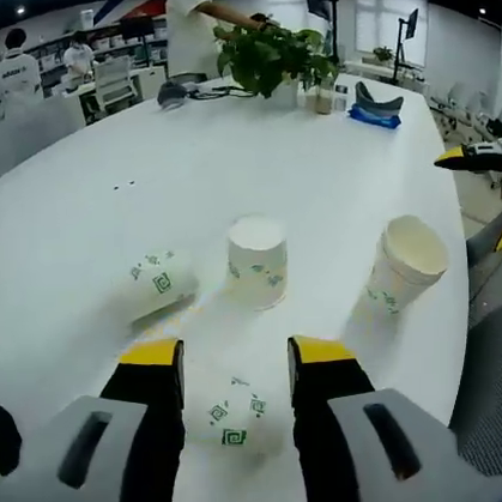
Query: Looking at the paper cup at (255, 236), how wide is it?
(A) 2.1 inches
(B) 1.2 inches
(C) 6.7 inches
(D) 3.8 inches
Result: A
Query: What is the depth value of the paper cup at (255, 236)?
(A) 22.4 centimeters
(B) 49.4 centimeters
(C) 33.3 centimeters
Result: A
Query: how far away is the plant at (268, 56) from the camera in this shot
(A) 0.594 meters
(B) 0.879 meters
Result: A
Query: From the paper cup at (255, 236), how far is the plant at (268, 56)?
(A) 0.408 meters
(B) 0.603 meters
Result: B
